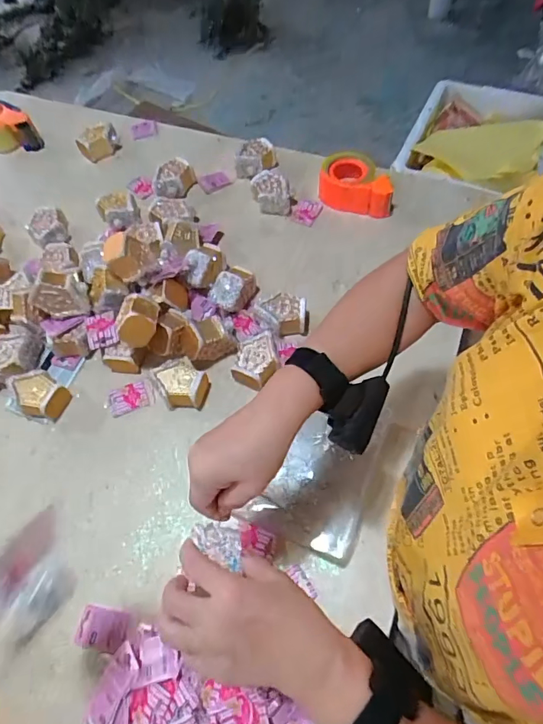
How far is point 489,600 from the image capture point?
0.888ft

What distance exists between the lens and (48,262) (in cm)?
80.4

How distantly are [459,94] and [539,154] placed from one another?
238 mm

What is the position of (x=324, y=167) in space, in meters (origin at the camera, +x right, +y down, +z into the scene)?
(0.103, -0.380, 0.900)

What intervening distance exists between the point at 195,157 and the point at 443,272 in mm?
761

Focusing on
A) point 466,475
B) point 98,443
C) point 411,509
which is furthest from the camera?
point 98,443

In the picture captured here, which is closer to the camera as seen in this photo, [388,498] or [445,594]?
[445,594]

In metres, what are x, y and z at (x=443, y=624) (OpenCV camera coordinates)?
(0.125, 0.191, 0.336)

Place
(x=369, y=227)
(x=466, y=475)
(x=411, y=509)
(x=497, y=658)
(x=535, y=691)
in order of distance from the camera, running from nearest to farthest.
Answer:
(x=535, y=691)
(x=497, y=658)
(x=466, y=475)
(x=411, y=509)
(x=369, y=227)

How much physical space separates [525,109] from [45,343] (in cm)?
113.1

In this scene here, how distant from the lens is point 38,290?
0.689 meters

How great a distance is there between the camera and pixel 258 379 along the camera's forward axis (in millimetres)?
683

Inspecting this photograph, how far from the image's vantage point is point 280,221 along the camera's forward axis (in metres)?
0.888

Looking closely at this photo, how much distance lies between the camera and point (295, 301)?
73.7 centimetres

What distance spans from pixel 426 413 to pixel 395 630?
29.4cm

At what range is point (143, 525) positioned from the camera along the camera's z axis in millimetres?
629

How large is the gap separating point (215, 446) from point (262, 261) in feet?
1.643

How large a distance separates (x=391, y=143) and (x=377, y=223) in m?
1.736

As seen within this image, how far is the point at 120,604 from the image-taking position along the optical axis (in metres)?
0.582

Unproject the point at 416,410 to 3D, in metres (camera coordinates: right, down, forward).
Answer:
(0.218, 0.073, 0.695)

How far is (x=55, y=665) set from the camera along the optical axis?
0.553m

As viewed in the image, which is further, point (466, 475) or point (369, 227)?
point (369, 227)
